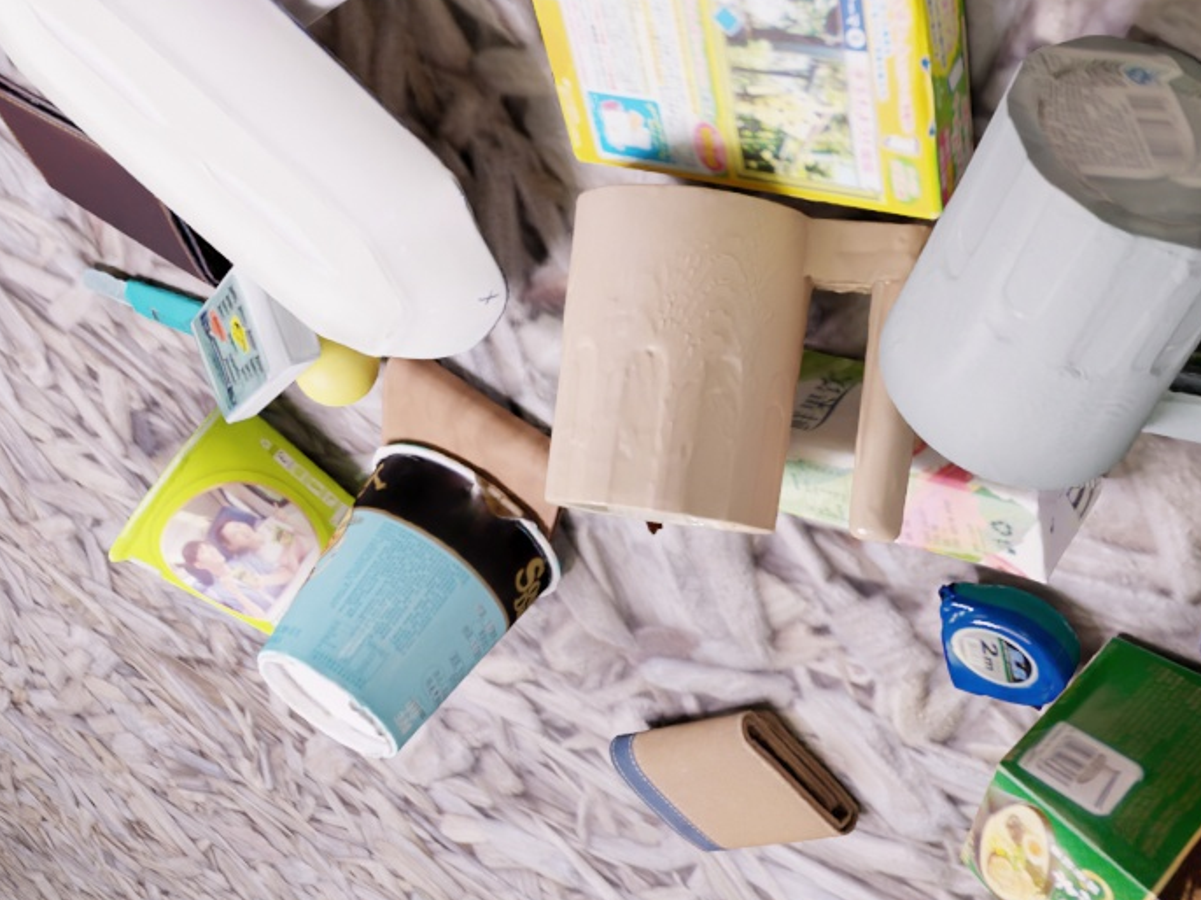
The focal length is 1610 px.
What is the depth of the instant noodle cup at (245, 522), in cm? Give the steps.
Edges: (280, 433), (177, 587)
Actual span ≈ 10.0 cm
Span in pixels = √((280 − 177)² + (587 − 433)²) = 185 px
Distance from the camera = focal length × actual span / span in pixels = 1610 × 10.0 / 185 = 87.0 cm
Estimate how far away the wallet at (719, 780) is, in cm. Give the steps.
Edges: (609, 747), (858, 817)
Actual span ≈ 13.3 cm
Span in pixels = √((858 − 609)² + (817 − 747)²) = 259 px
Distance from the camera = focal length × actual span / span in pixels = 1610 × 13.3 / 259 = 82.7 cm
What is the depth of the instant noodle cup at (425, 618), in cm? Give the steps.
Edges: (486, 474), (332, 739)
Actual span ≈ 14.7 cm
Span in pixels = √((486 − 332)² + (739 − 474)²) = 306 px
Distance from the camera = focal length × actual span / span in pixels = 1610 × 14.7 / 306 = 77.3 cm
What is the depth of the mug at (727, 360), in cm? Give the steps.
Edges: (551, 433), (913, 433)
Actual span ≈ 12.0 cm
Span in pixels = 913 − 551 = 362 px
Distance from the camera = focal length × actual span / span in pixels = 1610 × 12.0 / 362 = 53.4 cm
